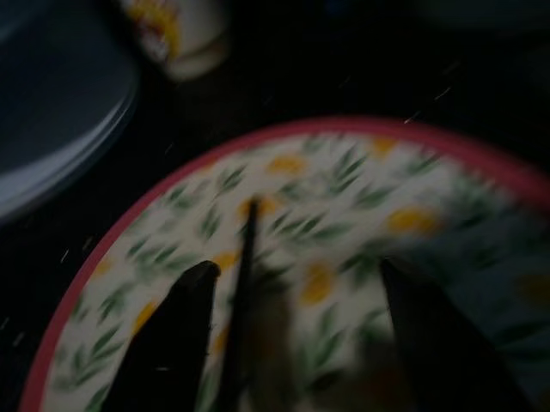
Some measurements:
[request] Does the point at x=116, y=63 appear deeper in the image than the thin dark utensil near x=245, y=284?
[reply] Yes.
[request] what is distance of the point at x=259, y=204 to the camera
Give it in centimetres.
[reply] About 16.4 centimeters.
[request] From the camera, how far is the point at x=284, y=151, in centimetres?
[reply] About 17.2 centimeters.
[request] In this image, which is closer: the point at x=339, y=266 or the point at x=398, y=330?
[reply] The point at x=398, y=330.
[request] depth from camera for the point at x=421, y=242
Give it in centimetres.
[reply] About 13.4 centimeters.
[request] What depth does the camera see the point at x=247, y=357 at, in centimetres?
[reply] About 12.8 centimeters.
